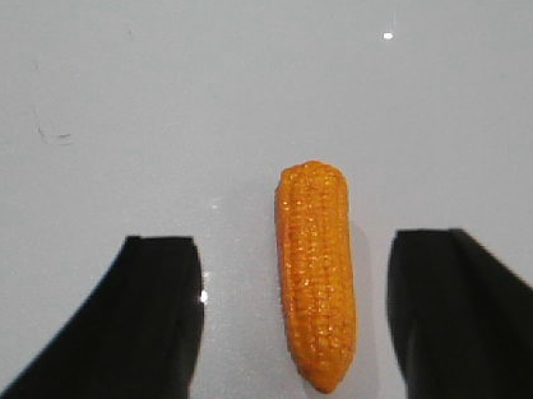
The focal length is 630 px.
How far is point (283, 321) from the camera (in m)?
0.36
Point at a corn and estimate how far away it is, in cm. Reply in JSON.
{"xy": [311, 194], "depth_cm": 37.5}
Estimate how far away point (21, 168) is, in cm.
47.3
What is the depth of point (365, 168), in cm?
44.4
